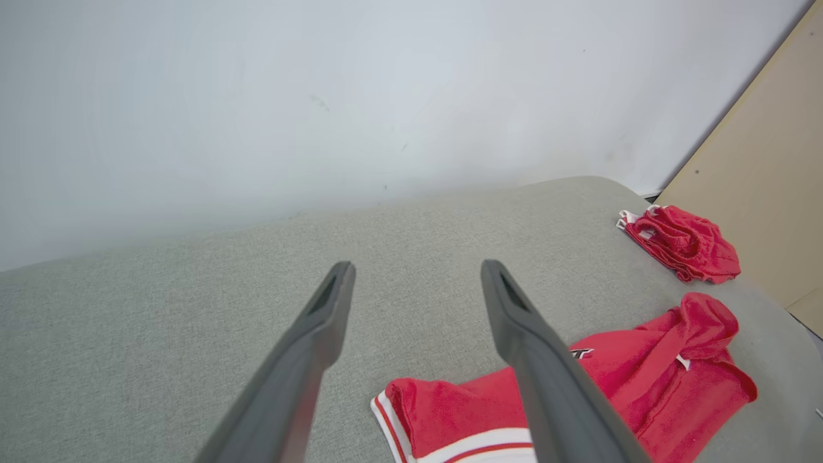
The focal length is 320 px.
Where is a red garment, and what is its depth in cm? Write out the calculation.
Position in the image: (681, 238)
Opposite edges: (647, 209), (729, 278)
Apparent span = √((729 − 647)² + (278 − 209)²) = 107 px
Real span ≈ 15.9 cm
Distance = focal length × real span / apparent span = 320 × 15.9 / 107 = 47.6 cm
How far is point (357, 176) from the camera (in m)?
0.616
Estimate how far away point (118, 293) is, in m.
0.284
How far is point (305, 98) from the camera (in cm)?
47.8
